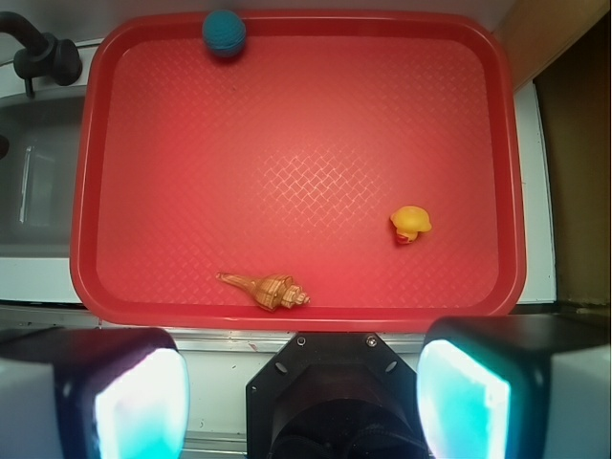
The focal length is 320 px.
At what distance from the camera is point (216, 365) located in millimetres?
285

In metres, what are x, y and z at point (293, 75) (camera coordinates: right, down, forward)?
(0.002, -0.154, 0.301)

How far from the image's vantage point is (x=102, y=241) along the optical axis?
0.964 ft

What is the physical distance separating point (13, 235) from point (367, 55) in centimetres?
40.8

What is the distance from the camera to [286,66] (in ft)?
0.989

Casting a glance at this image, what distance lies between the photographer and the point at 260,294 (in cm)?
27.1

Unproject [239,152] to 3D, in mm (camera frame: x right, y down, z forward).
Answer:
(-48, -76, 295)

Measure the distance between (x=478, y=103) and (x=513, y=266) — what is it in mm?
156

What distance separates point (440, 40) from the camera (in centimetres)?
29.9

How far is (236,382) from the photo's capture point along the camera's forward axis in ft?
0.926

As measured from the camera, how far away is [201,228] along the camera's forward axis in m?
0.289

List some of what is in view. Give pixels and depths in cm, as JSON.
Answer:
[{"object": "whole tray", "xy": [297, 319], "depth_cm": 26.8}, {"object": "ball", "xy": [225, 33], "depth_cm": 28.2}]

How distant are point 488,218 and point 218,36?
0.981 feet

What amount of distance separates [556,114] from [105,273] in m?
0.451

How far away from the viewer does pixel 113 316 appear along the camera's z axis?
277mm
